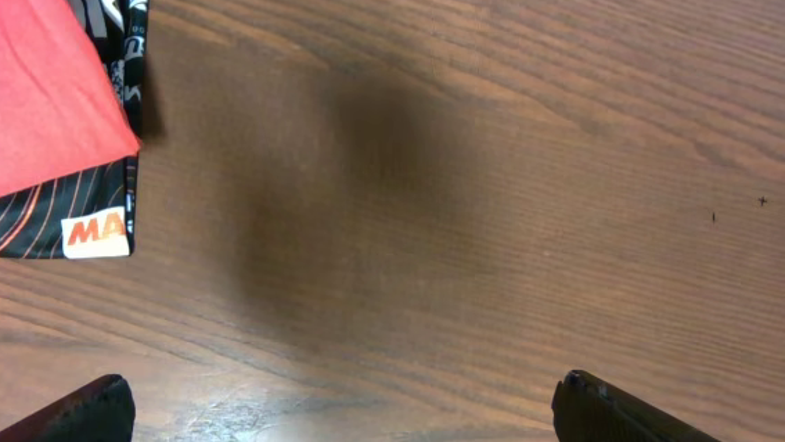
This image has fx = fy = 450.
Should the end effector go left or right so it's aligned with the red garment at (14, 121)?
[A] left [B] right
A
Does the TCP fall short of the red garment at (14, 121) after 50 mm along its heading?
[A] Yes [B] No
A
